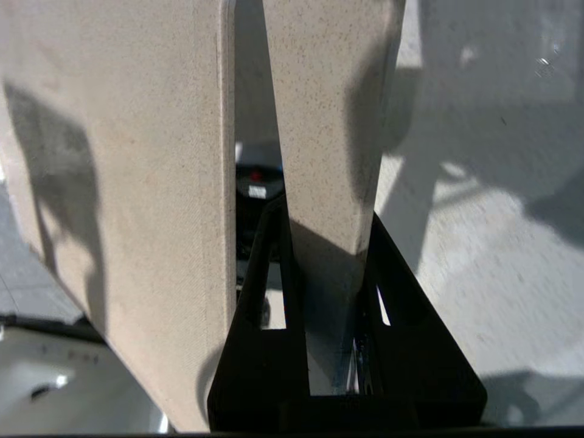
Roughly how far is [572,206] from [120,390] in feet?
1.256

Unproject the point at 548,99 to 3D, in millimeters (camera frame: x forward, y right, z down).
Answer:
(229, 147, -69)

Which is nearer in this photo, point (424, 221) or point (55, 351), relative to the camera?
point (424, 221)

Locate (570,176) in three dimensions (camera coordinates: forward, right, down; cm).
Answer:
(24.2, 16.9, -2.6)

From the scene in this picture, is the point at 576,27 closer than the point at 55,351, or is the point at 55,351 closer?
the point at 576,27

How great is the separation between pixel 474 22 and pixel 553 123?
0.075 metres

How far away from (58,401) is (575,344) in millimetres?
408

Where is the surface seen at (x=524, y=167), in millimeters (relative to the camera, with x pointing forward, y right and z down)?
(246, 143, -32)

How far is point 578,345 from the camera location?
28.6cm

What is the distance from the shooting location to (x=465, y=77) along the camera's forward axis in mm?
233

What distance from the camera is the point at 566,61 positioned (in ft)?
0.720

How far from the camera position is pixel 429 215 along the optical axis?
0.270 meters

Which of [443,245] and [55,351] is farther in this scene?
[55,351]

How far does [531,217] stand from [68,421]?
14.76 inches

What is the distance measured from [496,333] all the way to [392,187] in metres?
0.138

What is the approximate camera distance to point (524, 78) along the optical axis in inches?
8.93

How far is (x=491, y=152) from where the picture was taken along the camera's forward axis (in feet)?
0.809

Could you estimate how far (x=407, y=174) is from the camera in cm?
26.2

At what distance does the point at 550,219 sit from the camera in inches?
10.03

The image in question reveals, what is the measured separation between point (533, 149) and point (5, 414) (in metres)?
0.430

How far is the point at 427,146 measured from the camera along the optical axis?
0.829ft
